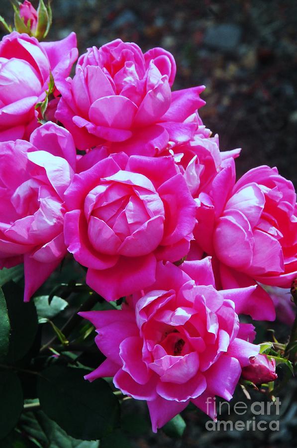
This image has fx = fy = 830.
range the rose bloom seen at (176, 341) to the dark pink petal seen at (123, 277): 38 mm
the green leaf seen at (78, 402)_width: 29 mm
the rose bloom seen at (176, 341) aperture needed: 80 mm
